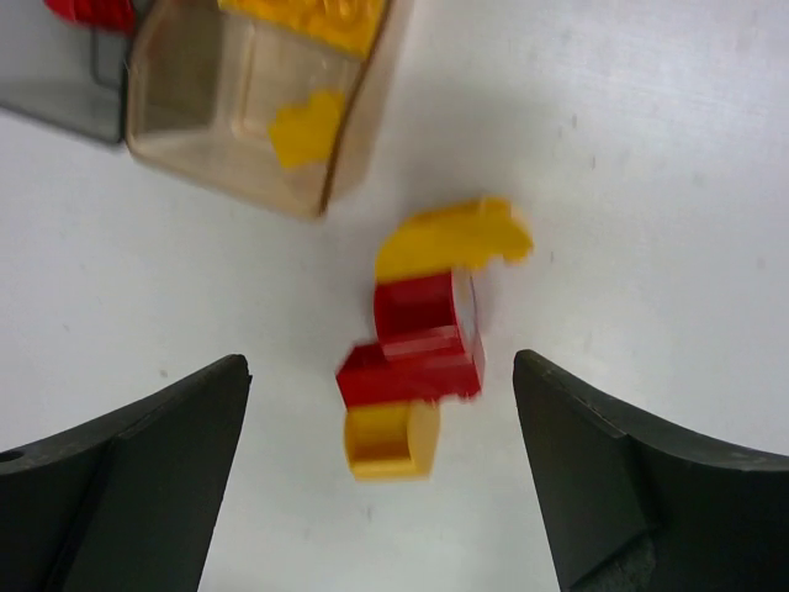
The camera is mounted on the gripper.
[request] How far does the hand have to reach forward to get level with the yellow lego seen at (437, 241)?
(1) 11.0 cm (2) 2.8 cm (3) 5.6 cm (4) 1.4 cm
[reply] (3) 5.6 cm
[request] lateral delta fingertips to the amber bin seen at (215, 73)
(1) 7.6 cm to the left (2) 7.6 cm to the right
[reply] (1) 7.6 cm to the left
[request] How much do the fingers need to go left or right to get in line with the yellow lego seen at (437, 241)?
(1) 2.1 cm to the left (2) 2.1 cm to the right
[reply] (2) 2.1 cm to the right
[request] What's the along-axis gap between the gripper tips and the amber bin seen at (215, 73)?
(1) 34.9 cm (2) 21.8 cm (3) 13.7 cm (4) 8.5 cm
[reply] (3) 13.7 cm
